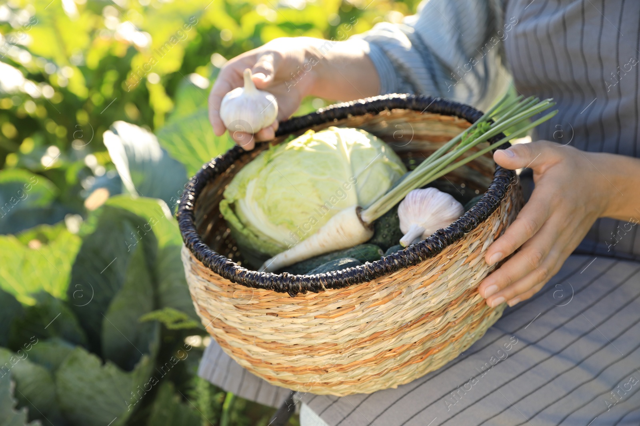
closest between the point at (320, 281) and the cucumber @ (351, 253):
the point at (320, 281)
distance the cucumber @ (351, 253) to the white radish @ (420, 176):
10.6 cm
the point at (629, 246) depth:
75.1 cm
